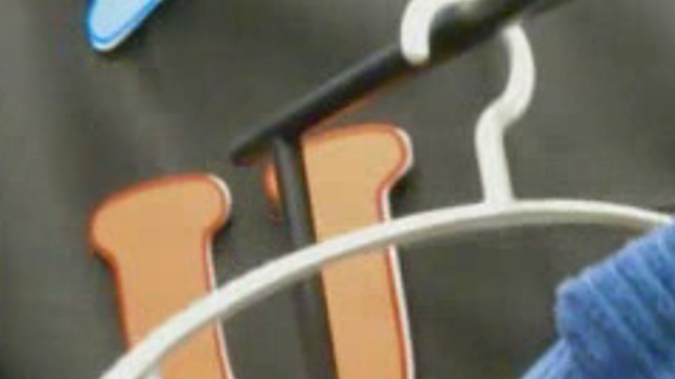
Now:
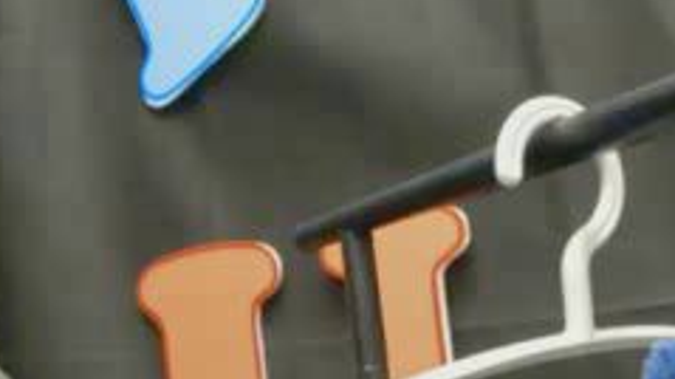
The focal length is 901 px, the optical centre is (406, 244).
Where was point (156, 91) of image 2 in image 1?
[102, 35]
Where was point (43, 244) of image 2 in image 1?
out of view
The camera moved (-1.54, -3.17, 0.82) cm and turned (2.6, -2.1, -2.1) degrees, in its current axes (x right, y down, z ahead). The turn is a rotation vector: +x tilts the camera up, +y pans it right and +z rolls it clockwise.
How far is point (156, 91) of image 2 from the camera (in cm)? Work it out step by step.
Match in image 1: (102, 35)
Lens distortion: too large to triangulate
Depth by eye ~ 74.4 cm
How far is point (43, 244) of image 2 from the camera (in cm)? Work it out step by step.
Match in image 1: out of view, so can't triangulate
Depth by eye ~ 77.0 cm
